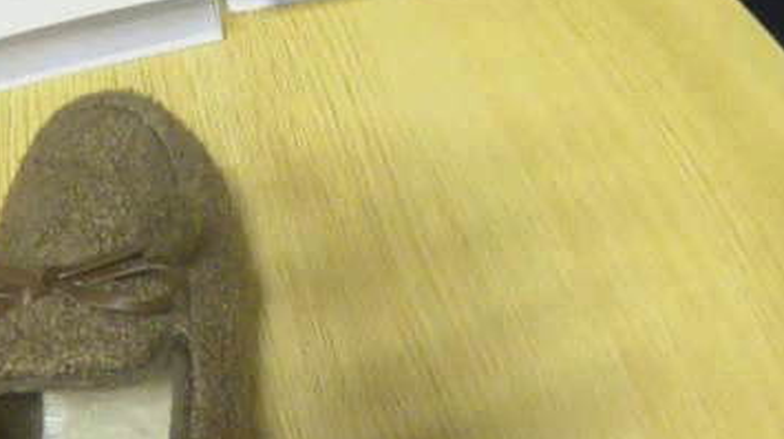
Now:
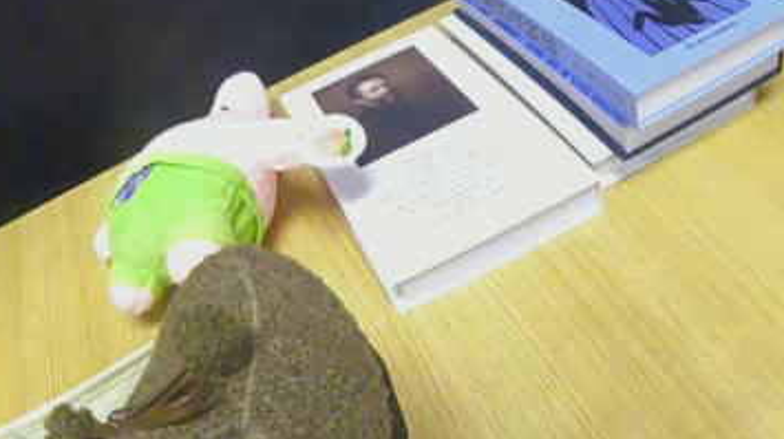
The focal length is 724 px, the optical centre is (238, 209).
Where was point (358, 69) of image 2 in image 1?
out of view
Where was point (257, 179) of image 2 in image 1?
out of view
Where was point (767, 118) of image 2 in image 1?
out of view
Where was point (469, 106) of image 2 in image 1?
out of view
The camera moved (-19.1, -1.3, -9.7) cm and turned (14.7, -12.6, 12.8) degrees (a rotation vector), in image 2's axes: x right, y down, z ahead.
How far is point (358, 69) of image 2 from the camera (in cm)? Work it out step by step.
Same point in image 1: out of view, so can't triangulate
Depth ≈ 61.3 cm
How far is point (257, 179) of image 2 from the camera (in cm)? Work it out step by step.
Same point in image 1: out of view, so can't triangulate
Depth ≈ 49.8 cm
